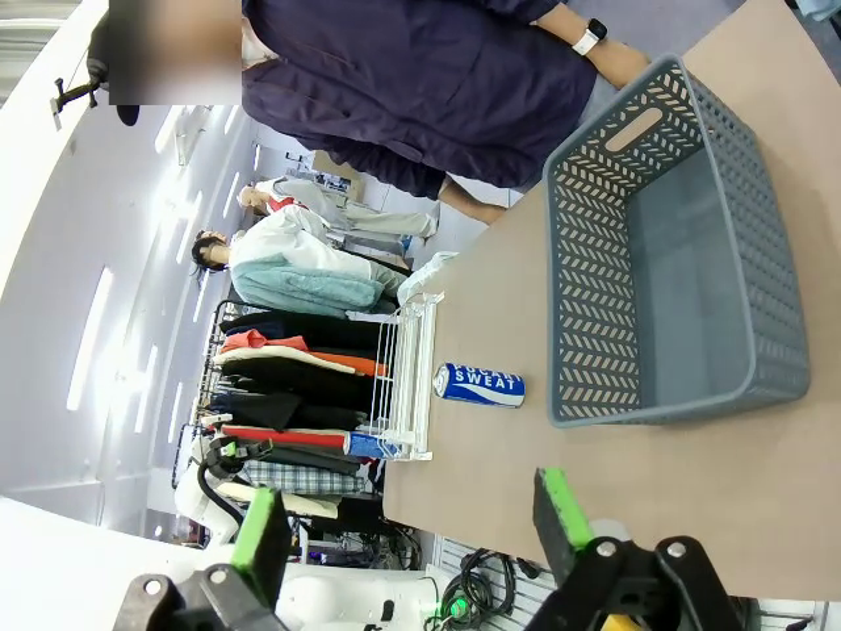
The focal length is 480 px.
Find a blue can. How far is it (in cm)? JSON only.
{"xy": [456, 381], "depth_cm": 66.9}
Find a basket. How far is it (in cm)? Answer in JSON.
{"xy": [676, 316], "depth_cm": 45.4}
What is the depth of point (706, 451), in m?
0.39
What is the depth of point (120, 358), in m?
3.15
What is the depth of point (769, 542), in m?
0.29
